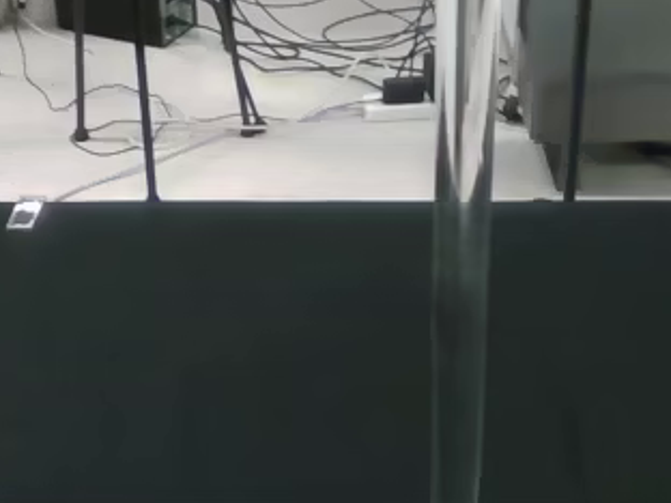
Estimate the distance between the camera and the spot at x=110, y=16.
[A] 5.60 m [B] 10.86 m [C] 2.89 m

C

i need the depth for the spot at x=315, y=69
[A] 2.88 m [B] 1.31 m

A

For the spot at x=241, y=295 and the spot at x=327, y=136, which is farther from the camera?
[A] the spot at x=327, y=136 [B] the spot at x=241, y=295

A

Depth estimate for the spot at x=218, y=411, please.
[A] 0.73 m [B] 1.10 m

A

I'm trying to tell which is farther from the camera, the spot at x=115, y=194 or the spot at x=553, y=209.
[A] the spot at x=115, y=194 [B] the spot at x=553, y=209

A

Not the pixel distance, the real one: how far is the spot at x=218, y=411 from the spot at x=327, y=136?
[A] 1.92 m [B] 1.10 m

A

